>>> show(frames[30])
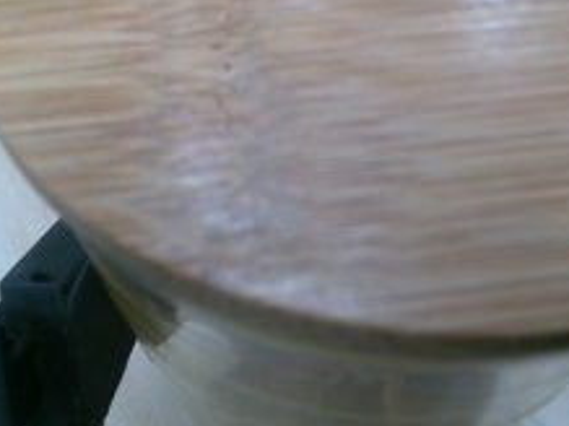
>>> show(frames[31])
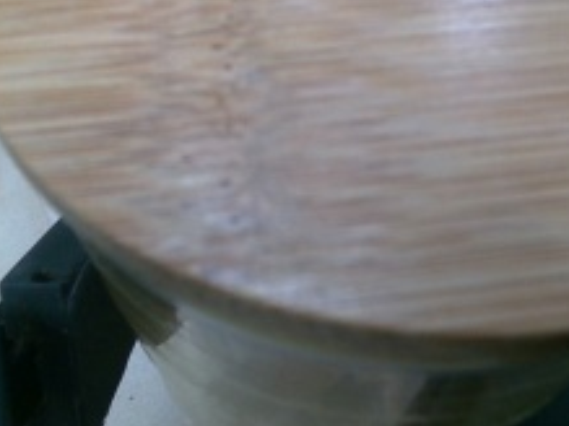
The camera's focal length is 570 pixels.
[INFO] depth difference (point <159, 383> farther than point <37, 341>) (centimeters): 7.6
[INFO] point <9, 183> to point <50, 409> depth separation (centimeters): 10.4
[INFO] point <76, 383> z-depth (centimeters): 7.0
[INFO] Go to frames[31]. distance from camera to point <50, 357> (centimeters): 6.9
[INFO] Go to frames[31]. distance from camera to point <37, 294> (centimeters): 6.8
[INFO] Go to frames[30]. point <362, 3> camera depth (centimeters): 4.9
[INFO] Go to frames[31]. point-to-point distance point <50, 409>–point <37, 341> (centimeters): 0.9
